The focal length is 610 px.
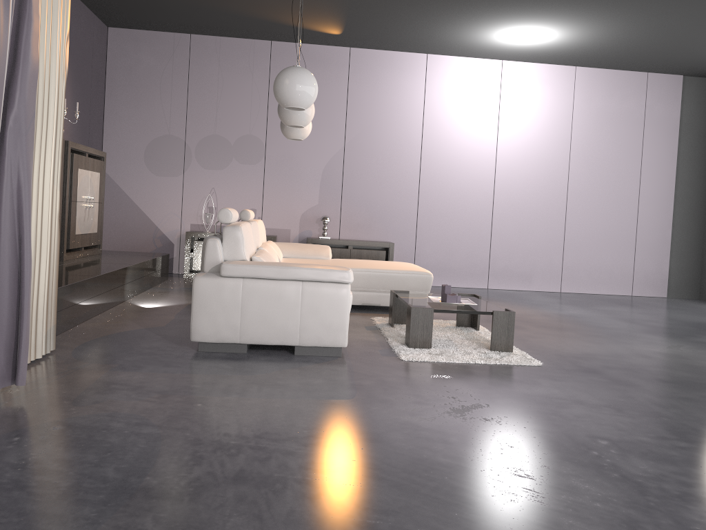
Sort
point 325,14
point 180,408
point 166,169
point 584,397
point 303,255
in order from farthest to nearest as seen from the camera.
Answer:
point 166,169
point 325,14
point 303,255
point 584,397
point 180,408

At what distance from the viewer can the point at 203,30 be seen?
7.40 m

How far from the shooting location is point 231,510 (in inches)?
67.8

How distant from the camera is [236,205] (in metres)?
7.73

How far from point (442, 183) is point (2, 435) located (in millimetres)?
6423

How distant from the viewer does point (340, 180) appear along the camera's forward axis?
7.84m

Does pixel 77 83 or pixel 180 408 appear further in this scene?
pixel 77 83

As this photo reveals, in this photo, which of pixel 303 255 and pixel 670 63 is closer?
pixel 303 255

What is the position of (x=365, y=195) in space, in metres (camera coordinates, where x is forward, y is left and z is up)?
(7.87, -0.16, 0.50)

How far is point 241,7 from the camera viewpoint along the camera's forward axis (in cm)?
650

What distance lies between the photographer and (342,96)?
780 centimetres

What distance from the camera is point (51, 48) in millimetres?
3125

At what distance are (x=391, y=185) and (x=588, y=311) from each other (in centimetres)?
286

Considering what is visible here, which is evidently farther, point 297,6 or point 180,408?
point 297,6

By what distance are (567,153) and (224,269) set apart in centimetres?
592

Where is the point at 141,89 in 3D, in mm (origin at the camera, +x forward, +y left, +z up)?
(7578, 2622, 1803)

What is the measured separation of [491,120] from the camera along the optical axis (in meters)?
7.99

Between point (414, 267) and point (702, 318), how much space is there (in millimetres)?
3211

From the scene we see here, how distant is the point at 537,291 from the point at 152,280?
192 inches

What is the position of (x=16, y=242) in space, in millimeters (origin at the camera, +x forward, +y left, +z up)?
(2574, 1417, -33)

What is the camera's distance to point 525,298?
725 centimetres

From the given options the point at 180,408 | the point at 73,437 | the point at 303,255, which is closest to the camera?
the point at 73,437

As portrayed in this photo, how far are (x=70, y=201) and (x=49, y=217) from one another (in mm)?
2564
